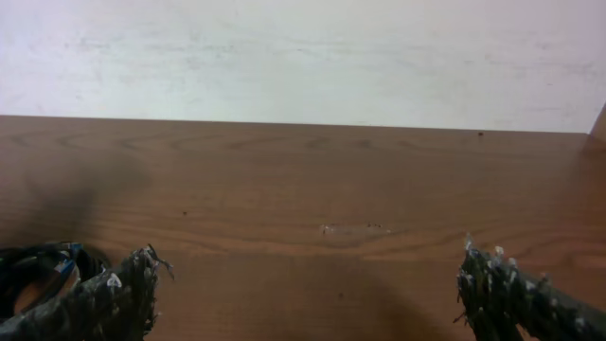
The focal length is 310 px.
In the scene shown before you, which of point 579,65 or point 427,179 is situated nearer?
point 427,179

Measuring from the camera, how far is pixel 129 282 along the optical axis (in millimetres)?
82

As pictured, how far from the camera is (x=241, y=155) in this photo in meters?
0.504

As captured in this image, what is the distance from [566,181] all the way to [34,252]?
690 mm

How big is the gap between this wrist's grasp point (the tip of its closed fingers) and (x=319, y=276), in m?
0.220

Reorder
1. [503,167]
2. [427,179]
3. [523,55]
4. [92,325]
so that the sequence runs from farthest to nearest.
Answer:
[523,55] > [503,167] > [427,179] > [92,325]

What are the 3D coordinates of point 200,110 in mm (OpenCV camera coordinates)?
(-199, -116, 612)

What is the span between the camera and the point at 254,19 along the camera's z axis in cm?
52.6

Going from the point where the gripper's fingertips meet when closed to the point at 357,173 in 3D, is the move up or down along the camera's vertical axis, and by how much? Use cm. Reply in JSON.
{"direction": "up", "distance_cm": 2.7}

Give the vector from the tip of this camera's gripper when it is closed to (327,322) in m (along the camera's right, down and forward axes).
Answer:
(0.023, 0.096, 0.165)

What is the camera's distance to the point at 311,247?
33.4cm

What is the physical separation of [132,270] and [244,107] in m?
0.546

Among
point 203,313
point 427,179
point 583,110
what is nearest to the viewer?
point 203,313

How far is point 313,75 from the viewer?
0.571m

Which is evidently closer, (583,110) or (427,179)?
(427,179)

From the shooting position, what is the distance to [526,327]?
0.068 meters

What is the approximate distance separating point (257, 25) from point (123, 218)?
37.5 cm

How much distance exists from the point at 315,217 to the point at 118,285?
0.307m

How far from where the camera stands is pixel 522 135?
60.7 cm

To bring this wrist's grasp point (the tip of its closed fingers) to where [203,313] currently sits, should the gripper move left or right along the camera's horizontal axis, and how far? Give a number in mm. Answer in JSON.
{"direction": "left", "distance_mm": 84}

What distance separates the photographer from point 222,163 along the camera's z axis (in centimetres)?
48.1

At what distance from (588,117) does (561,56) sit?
15.4cm

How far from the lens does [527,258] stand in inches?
12.91

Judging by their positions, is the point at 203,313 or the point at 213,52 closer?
the point at 203,313

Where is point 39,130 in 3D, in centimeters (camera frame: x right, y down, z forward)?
(-48.5, -7.2, 56.6)

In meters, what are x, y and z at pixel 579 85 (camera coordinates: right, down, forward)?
(0.525, -0.156, 0.571)

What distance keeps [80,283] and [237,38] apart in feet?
1.427
